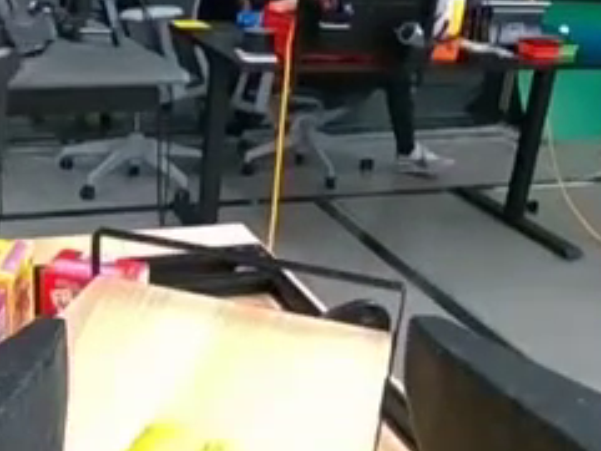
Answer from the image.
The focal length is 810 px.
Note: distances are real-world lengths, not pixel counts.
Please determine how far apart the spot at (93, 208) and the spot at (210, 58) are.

0.82m.

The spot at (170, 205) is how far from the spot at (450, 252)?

1.16m.

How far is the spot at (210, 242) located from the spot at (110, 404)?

0.55m.

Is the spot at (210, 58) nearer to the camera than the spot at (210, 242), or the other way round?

The spot at (210, 242).

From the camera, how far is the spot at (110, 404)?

0.41m.

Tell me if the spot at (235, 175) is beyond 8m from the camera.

No.

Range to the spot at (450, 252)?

3.46m.

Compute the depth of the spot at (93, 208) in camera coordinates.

3.28m.

